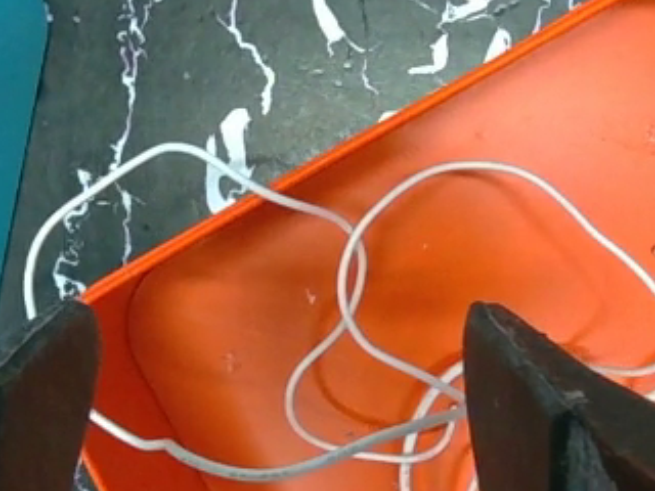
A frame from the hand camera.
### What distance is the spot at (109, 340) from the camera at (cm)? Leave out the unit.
23.4

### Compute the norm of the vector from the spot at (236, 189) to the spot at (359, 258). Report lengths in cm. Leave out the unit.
4.0

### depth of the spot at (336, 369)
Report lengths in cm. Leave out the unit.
24.5

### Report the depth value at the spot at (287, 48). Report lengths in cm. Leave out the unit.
24.2

